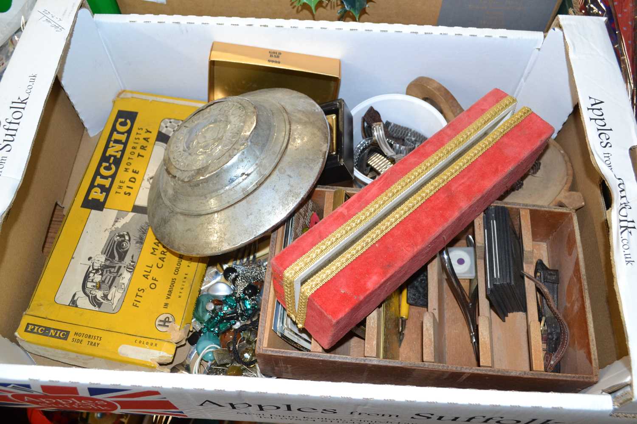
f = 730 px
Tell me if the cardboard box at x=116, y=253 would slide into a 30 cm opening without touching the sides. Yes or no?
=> Yes.
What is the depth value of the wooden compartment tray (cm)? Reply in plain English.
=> The z-distance from the camera to the wooden compartment tray is 62.9 cm.
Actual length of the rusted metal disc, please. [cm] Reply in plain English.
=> The longest side of the rusted metal disc is approximately 16.5 cm.
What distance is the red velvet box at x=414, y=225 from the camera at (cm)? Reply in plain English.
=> Looking through the camera, the red velvet box at x=414, y=225 is about 54.3 cm away.
